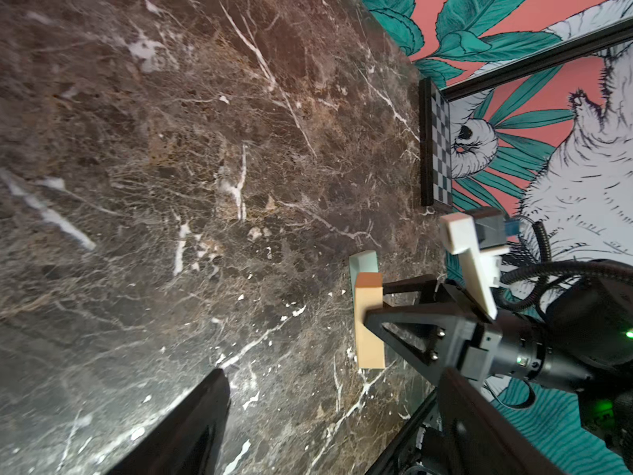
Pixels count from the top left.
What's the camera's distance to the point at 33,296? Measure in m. 0.164 meters
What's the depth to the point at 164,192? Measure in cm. 21.4 centimeters
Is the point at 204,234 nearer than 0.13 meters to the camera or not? no
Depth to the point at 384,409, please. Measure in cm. 43.7 centimeters
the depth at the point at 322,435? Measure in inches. 13.0 inches
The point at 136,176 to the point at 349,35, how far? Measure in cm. 37.2 centimeters
